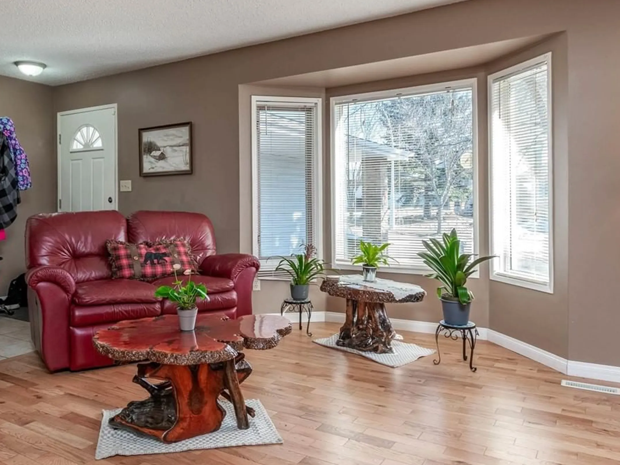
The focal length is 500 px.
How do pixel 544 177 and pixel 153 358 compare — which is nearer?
pixel 153 358

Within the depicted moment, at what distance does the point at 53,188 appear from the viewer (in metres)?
5.73

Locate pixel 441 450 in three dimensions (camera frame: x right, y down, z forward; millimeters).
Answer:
(548, 935, 2250)

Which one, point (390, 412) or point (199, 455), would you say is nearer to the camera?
point (199, 455)

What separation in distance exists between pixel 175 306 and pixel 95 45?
262 cm

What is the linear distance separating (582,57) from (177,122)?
339 cm

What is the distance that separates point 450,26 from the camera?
3765 mm

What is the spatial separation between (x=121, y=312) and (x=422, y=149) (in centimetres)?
281

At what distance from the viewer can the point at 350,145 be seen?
474 centimetres

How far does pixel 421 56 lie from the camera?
3.92 meters

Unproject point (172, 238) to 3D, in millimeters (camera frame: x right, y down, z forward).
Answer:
(-1187, 50, 4173)

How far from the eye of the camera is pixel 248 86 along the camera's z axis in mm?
4642

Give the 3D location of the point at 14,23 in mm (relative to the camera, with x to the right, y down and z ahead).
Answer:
(-2343, -1658, 3713)

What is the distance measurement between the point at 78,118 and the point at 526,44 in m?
4.59

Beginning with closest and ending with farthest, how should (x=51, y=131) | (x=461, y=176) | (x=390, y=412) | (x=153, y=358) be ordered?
(x=153, y=358)
(x=390, y=412)
(x=461, y=176)
(x=51, y=131)

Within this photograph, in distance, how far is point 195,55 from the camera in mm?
4789

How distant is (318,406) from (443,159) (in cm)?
252

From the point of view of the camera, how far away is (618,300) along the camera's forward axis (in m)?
3.31

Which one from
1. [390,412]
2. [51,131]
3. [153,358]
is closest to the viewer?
[153,358]

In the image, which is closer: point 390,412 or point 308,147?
point 390,412

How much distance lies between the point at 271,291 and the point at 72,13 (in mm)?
2828

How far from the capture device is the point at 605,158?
333 cm

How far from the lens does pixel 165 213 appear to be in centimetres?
428
